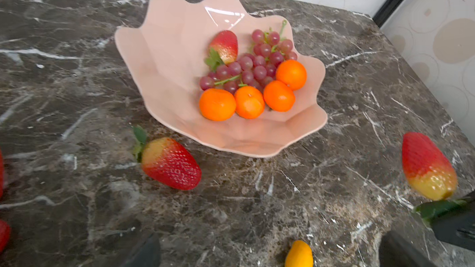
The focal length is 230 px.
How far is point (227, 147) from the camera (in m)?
0.217
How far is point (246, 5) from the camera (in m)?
0.470
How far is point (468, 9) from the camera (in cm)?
56.2
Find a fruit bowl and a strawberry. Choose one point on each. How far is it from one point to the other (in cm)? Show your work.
Fruit bowl: pixel (162, 49), depth ≈ 28.0 cm
Strawberry: pixel (429, 171), depth ≈ 18.5 cm
Difference across the image ≈ 28.9 cm
Depth difference = 28.0 - 18.5 = 9.5 cm
Distance = √(difference across the image² + depth difference²) = √(28.9² + 9.5²) = 30.4 cm
